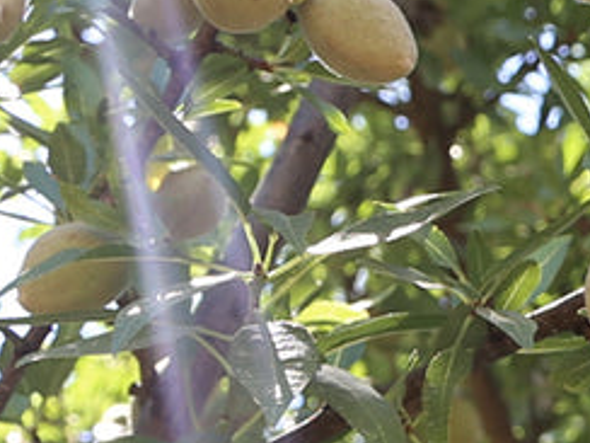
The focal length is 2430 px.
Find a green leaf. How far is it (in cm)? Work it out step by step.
Position in the image: (395, 221)
Edges: (310, 252), (492, 187)
Size in the image = sqrt((492 - 310)^2 + (252 - 187)^2) = 193 px
Real size: about 5.5 cm
Distance from the camera = focal length * real size / size in the image = 2430 * 5.5 / 193 = 69.2 cm
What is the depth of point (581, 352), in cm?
73.2
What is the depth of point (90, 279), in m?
0.738
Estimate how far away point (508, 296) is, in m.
0.710
